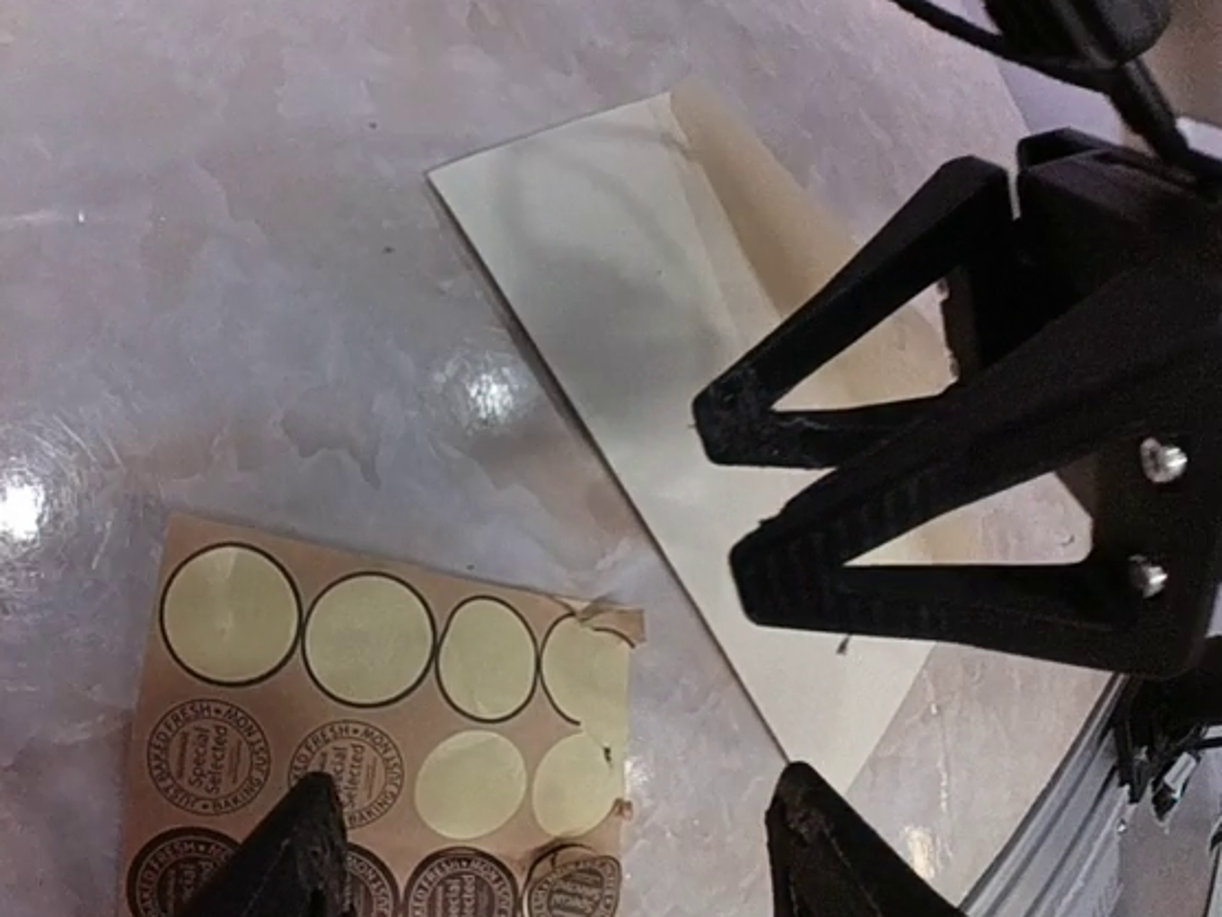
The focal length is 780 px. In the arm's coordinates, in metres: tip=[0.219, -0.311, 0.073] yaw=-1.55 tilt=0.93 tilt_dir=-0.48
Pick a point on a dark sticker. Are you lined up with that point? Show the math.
Dark sticker: pixel (209, 755)
Spot straight below the gripper: (385, 760)
Gap right in the picture ≈ -0.035 m
Gap up in the picture ≈ 0.001 m
Picture right, in the arm's axes = (cos(yaw), sin(yaw)) = (cos(-1.55), sin(-1.55)) = (0.021, -1.000)
Picture up, in the arm's axes = (-sin(yaw), cos(yaw)) = (1.000, 0.021)
Move = gap right × picture right + gap up × picture up = -0.035 × (0.021, -1.000) + 0.001 × (1.000, 0.021) = (0.000, 0.035) m
New position = tip + move = (0.219, -0.311) + (0.000, 0.035) = (0.219, -0.276) m
Distance to move = √(0.000² + 0.035²) = 0.035 m
Lined up (within 0.02 m)? 0.035 ≥ 0.02, so no
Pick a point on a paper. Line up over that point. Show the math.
Paper: pixel (484, 799)
Spot straight below the gripper: (385, 760)
Gap right in the picture ≈ 0.024 m
Gap up in the picture ≈ -0.009 m
Picture right, in the arm's axes = (cos(yaw), sin(yaw)) = (cos(-1.55), sin(-1.55)) = (0.021, -1.000)
Picture up, in the arm's axes = (-sin(yaw), cos(yaw)) = (1.000, 0.021)
Move = gap right × picture right + gap up × picture up = 0.024 × (0.021, -1.000) + (-0.009) × (1.000, 0.021) = (-0.008, -0.024) m
New position = tip + move = (0.219, -0.311) + (-0.008, -0.024) = (0.211, -0.335) m
Distance to move = √((-0.008)² + (-0.024)²) = 0.025 m
Lined up before the move (within 0.02 m)? 0.025 ≥ 0.02, so no
